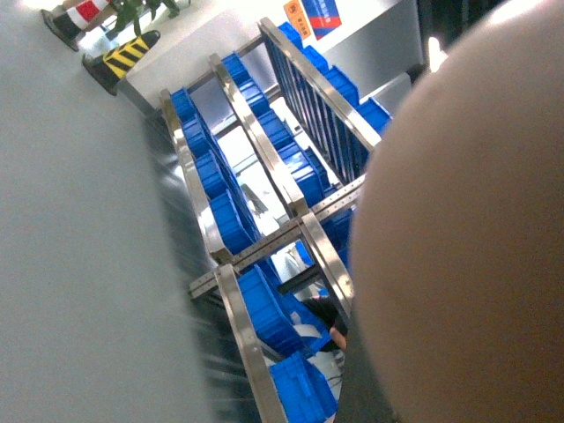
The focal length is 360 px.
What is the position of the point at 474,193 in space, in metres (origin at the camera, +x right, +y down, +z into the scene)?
(0.028, -0.004, 0.055)

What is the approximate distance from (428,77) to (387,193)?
2.8cm

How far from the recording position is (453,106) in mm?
63

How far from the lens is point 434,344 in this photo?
0.205ft

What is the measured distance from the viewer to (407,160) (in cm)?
6.9

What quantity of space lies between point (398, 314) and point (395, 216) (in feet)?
0.06

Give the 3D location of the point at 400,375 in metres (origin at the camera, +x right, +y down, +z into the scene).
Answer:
(0.022, 0.031, 0.071)

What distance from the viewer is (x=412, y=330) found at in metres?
0.07

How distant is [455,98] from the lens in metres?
0.06

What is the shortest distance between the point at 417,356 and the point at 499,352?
0.01 metres

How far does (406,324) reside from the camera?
0.218 feet

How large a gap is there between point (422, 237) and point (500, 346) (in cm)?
2.0

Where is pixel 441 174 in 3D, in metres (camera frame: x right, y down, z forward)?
(0.026, -0.007, 0.061)

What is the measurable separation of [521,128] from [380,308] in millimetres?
40

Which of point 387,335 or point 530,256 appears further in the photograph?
point 387,335

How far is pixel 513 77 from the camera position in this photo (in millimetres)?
57

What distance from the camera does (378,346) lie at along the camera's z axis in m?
0.07

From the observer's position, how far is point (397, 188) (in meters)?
0.07
